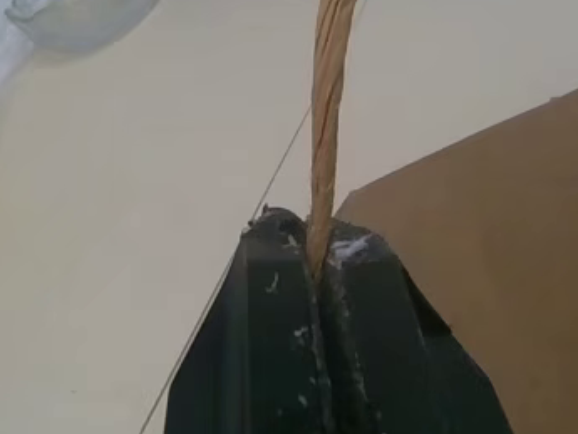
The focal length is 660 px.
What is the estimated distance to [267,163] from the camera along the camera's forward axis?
0.416 metres

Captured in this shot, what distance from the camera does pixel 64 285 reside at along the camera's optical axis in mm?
403

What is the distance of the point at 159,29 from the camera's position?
63.0 centimetres

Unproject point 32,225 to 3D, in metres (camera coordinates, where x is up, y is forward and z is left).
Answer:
(-0.006, 0.465, 0.184)

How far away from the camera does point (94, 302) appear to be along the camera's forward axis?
0.380 meters

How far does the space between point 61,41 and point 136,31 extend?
0.076 meters

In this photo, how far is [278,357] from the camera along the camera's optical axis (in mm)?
65

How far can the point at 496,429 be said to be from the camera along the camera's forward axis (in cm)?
6.3

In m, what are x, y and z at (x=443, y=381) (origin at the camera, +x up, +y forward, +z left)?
(-0.016, 0.065, -0.015)

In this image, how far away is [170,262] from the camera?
1.254 feet

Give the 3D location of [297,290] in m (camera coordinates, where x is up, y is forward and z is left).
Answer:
(-0.008, 0.073, -0.001)

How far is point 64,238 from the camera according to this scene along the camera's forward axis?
43.9cm

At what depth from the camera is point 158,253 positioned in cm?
39.2

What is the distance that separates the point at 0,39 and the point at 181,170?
0.361 m
